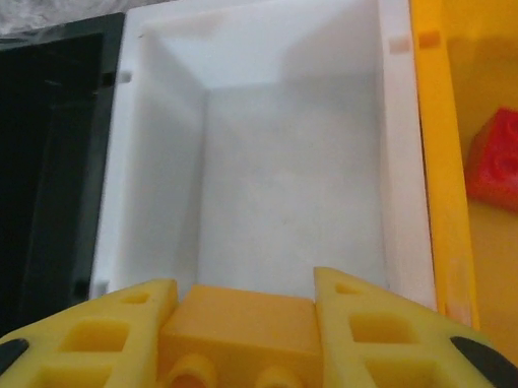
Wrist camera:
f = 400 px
**Measured only along the gripper's pointing direction, how far away from the fingertips is the white bin at 266,162? Answer in inches.**
approximately 5.1 inches

**Should the end effector go left or right so it's aligned with the white bin at 266,162?**
right

**Which direction, left or right, aligns the end effector with the orange-yellow bin at 482,1?**
right

**By how much, and which way, is the orange lego at 225,337 off to the side of the gripper? Answer in inches.**
left: 0.1 inches

